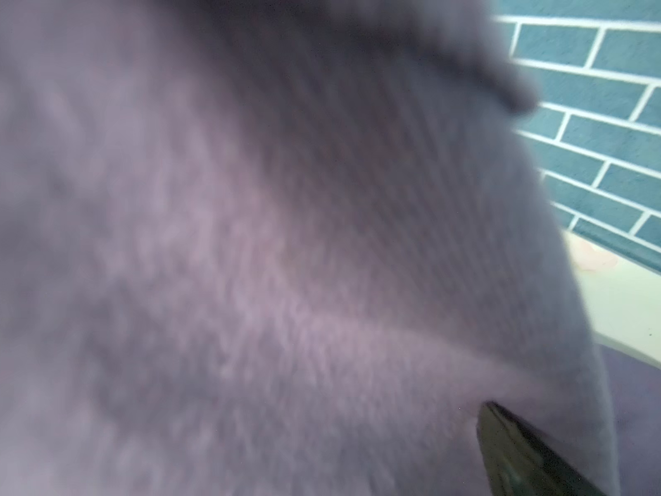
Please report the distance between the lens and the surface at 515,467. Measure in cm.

Depth: 6.9 cm.

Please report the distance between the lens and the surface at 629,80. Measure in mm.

Maybe 301 mm.

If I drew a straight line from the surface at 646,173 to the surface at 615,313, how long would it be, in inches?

Somewhere around 6.3 in.

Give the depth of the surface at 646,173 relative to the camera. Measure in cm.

The camera is 32.1 cm from the surface at 646,173.

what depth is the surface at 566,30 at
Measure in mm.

It's 329 mm away.

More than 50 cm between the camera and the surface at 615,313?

No.

